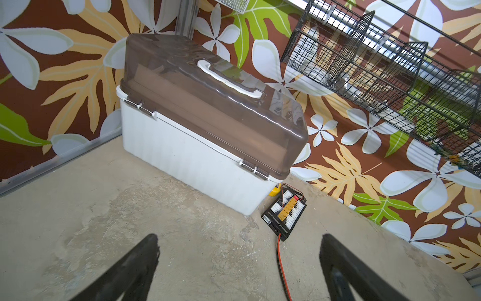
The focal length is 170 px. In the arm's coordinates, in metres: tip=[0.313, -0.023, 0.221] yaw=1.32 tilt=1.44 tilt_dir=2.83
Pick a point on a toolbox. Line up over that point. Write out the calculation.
Toolbox: at (198, 167)
Spot straight below the gripper: below the image
Gap right in the image ≈ -0.021 m
Gap up in the image ≈ 0.197 m
Image right, in the arm's axes = (cos(yaw), sin(yaw)) = (cos(1.32), sin(1.32)) = (0.248, 0.969)
Image up, in the arm's axes = (-sin(yaw), cos(yaw)) = (-0.969, 0.248)
Move = gap right * image right + gap up * image up = -0.021 * (0.248, 0.969) + 0.197 * (-0.969, 0.248) = (-0.196, 0.029) m
Goal = tip + move = (0.313, -0.023) + (-0.196, 0.029) = (0.117, 0.006) m
Distance to move = sqrt((-0.196)^2 + 0.029^2) = 0.198 m
Lined up before moving (within 0.02 m)? 0.198 >= 0.02, so no
